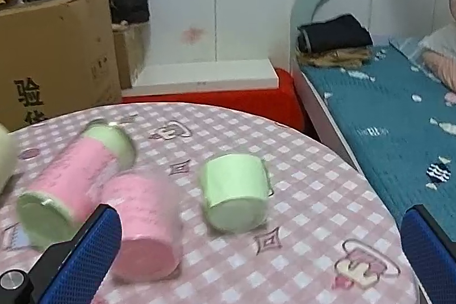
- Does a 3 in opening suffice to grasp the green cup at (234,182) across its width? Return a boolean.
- true
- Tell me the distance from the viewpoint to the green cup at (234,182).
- about 26.9 cm
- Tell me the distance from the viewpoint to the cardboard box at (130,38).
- about 141.1 cm
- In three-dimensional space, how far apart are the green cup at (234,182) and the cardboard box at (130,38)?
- about 130.7 cm
